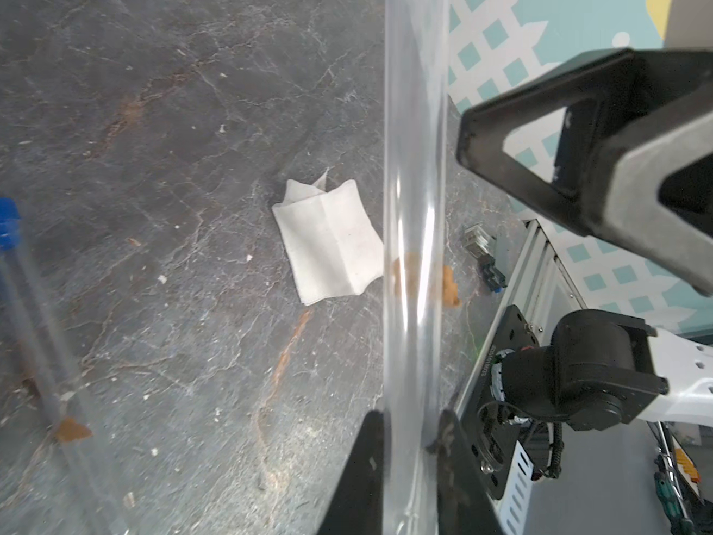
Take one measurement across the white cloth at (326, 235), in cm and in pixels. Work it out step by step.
Physical size ≈ 6.6 cm
Edge pixels: (285, 249), (370, 222)
Size in the image = sqrt((370 - 285)^2 + (249 - 222)^2) = 89 px
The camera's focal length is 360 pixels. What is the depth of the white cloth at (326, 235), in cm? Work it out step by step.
Distance = focal length * physical size / size in the image = 360 * 6.6 / 89 = 26.7 cm
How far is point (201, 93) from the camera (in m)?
0.269
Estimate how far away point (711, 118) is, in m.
0.076
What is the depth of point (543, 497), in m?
0.388
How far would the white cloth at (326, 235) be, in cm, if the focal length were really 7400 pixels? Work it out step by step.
Distance = focal length * physical size / size in the image = 7400 * 6.6 / 89 = 548.8 cm
